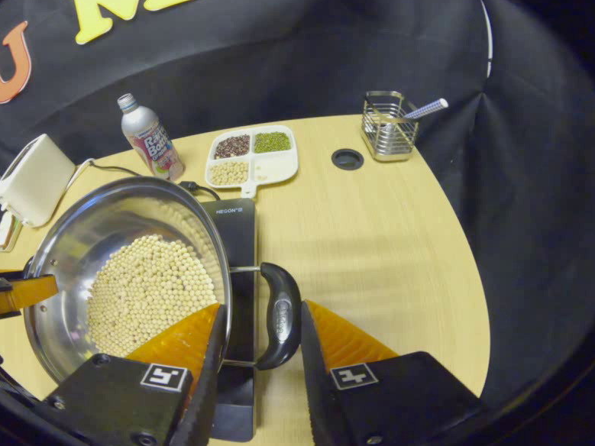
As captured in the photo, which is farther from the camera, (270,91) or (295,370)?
(270,91)

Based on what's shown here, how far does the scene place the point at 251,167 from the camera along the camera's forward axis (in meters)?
0.392

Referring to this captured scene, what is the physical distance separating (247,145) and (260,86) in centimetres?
20.6

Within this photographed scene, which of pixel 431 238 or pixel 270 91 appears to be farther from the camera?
pixel 270 91

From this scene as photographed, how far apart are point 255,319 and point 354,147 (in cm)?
35.4

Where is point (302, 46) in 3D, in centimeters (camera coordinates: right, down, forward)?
(3.2, -42.6, 39.9)

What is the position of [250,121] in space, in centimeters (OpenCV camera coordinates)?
(-11.6, -30.1, 58.2)

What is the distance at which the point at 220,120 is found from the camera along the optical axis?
565 millimetres

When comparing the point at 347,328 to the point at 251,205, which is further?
the point at 251,205

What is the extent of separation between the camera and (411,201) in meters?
0.340

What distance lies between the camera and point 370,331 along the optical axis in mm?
240

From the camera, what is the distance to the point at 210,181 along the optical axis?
38.3cm

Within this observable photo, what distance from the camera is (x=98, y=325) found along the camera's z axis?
0.192 metres

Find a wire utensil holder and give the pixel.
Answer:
(389,127)

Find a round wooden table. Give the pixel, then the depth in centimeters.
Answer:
(376, 236), 31.2 centimeters

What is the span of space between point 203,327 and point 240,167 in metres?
0.331

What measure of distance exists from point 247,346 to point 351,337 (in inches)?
5.30

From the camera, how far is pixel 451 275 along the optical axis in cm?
26.7

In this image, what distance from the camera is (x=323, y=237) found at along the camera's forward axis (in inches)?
12.48
